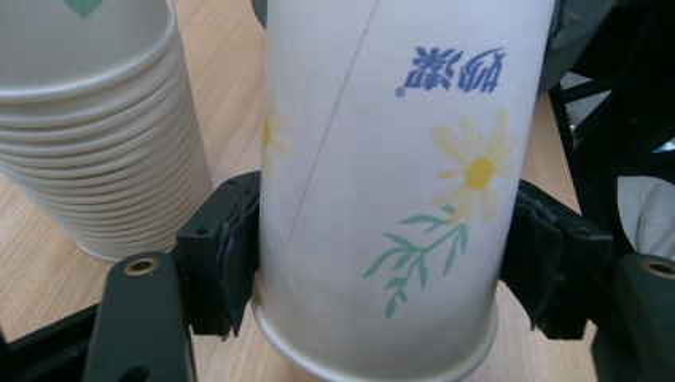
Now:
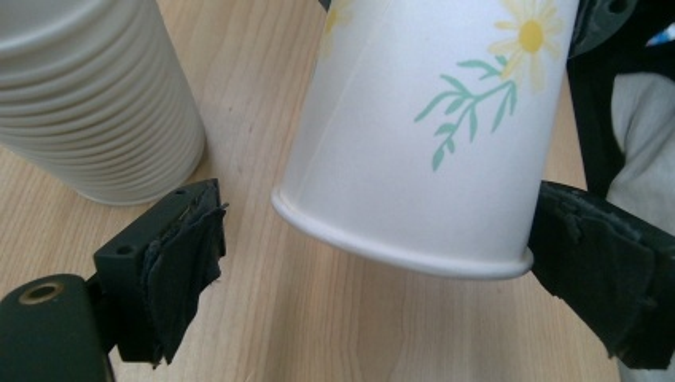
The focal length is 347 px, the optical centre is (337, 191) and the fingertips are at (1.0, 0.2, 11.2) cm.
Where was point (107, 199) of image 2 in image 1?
[103, 254]
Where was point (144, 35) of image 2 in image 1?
[166, 104]
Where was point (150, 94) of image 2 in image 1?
[165, 153]
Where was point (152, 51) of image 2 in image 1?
[172, 118]
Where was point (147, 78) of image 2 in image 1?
[165, 138]
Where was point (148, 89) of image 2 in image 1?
[164, 148]
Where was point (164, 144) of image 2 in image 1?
[172, 202]
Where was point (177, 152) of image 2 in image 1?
[182, 212]
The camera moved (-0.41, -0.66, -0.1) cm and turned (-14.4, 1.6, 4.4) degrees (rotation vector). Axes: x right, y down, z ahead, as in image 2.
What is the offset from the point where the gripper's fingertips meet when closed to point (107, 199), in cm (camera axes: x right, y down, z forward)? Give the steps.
In image 1: (103, 254)
Lens distortion: small
Corrected for the turn = (103, 254) rotated by (14.4, -1.6, -4.4) degrees = (96, 185)
Disparity in y = 185 − 199 = -14 px
Pixels from centre = 185 − 191 = -6 px
Depth = (focal length × move down − pixels from centre × move ahead) / disparity = (347 × (-0.66) − (-6) × (-0.1)) / (-14) = (-229.02 − 0.6) / (-14) = -229.62 / (-14) = 16.4 cm
Right of the camera = (x − centre x) × depth / focal length = (107 − 337) × 16.4 / 347 = -10.9 cm
Down from the camera = (y − centre y) × depth / focal length = (199 − 191) × 16.4 / 347 = 0.4 cm
From the fingertips = (right, down, depth) − fingertips = (-10.9, 0.4, 16.4) − (1.0, 0.2, 11.2) = (-11.9, 0.2, 5.2) cm
Between the fingers? no
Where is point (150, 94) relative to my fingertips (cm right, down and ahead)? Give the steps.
In image 1: (165, 153)
Lens distortion: small
Corrected for the turn = (165, 153) rotated by (14.4, -1.6, -4.4) degrees = (136, 74)
Disparity in y = 74 − 94 = -20 px
Pixels from centre = 74 − 191 = -117 px
Depth = (focal length × move down − pixels from centre × move ahead) / disparity = (347 × (-0.66) − (-117) × (-0.1)) / (-20) = (-229.02 − 11.7) / (-20) = -240.72 / (-20) = 12.0 cm
Right of the camera = (x − centre x) × depth / focal length = (150 − 337) × 12.0 / 347 = -6.5 cm
Down from the camera = (y − centre y) × depth / focal length = (94 − 191) × 12.0 / 347 = -3.4 cm
From the fingertips = (right, down, depth) − fingertips = (-6.5, -3.4, 12.0) − (1.0, 0.2, 11.2) = (-7.5, -3.6, 0.8) cm
Between the fingers? no
